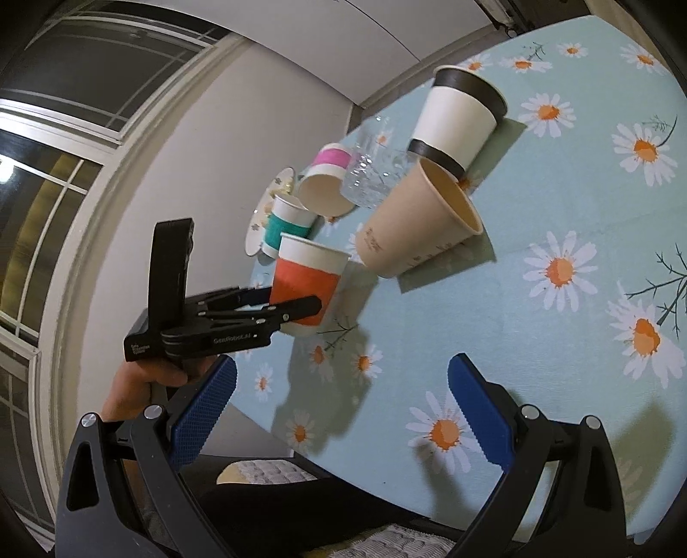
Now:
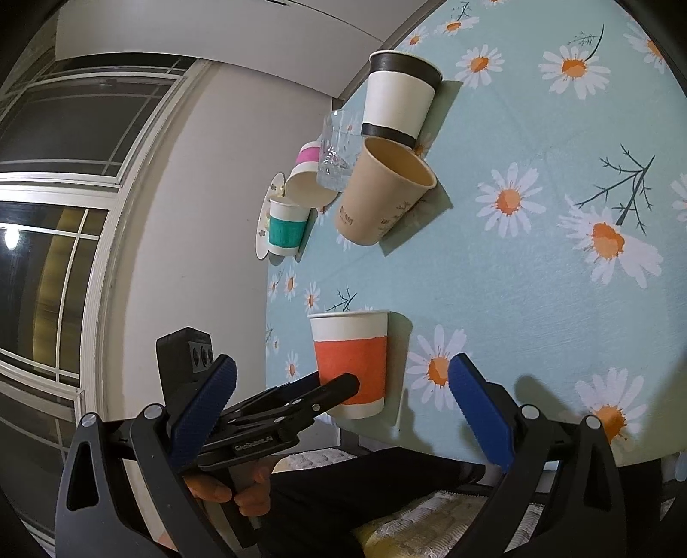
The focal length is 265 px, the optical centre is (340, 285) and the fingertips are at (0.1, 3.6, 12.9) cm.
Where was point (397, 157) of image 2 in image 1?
[443, 187]
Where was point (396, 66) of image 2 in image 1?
[465, 87]
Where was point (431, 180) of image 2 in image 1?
[477, 224]
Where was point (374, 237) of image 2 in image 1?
[398, 270]
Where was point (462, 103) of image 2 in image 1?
[522, 148]
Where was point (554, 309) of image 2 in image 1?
[582, 394]
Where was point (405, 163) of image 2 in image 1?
[453, 197]
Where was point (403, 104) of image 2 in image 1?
[463, 131]
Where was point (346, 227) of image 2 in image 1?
[370, 253]
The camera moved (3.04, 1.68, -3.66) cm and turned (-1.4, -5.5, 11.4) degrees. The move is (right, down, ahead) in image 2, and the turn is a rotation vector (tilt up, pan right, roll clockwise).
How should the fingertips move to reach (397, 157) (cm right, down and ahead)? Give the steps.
In image 1: (443, 187)
Lens distortion: large, but it has little effect on this depth
With the camera's turn undone = (443, 187) rotated by (1.4, 5.5, -11.4) degrees = (451, 153)
Shift in x = 451 − 397 = 54 px
Pixels from centre = 451 − 340 = 111 px
Depth = (focal length × move right − pixels from centre × move ahead) / shift = (265 × 3.04 − 111 × (-3.66)) / 54 = (805.6 − (-406.26)) / 54 = 1211.86 / 54 = 22.4 cm
Right of the camera ≈ 5.4 cm
Down from the camera ≈ -12.1 cm
Offset = (right, down, depth) − fingertips = (5.4, -12.1, 22.4) − (0.1, 3.6, 12.9) = (5.3, -15.7, 9.5) cm
Would the fingertips close on that exact spot? no
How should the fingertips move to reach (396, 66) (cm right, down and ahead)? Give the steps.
In image 1: (465, 87)
Lens distortion: too large to triangulate
Depth by eye ≈ 17.0 cm
Right of the camera ≈ 5.0 cm
Down from the camera ≈ -19.5 cm
Offset = (right, down, depth) − fingertips = (5.0, -19.5, 17.0) − (0.1, 3.6, 12.9) = (4.9, -23.1, 4.1) cm
Would the fingertips close on that exact spot? no
